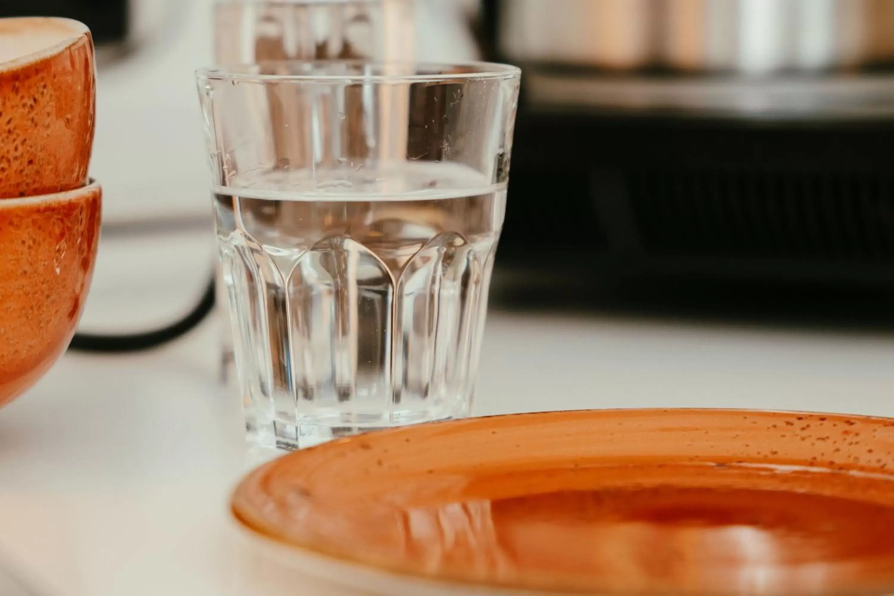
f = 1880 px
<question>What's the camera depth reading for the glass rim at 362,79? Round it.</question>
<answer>0.49 m</answer>
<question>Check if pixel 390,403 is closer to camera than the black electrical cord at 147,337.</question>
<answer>yes</answer>
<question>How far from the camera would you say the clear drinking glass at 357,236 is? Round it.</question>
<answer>0.51 m</answer>
